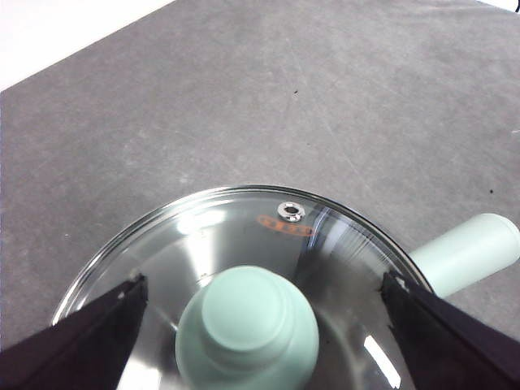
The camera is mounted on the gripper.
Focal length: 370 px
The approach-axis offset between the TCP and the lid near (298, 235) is 0.051 meters.
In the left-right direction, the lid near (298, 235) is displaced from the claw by 0.014 meters right.
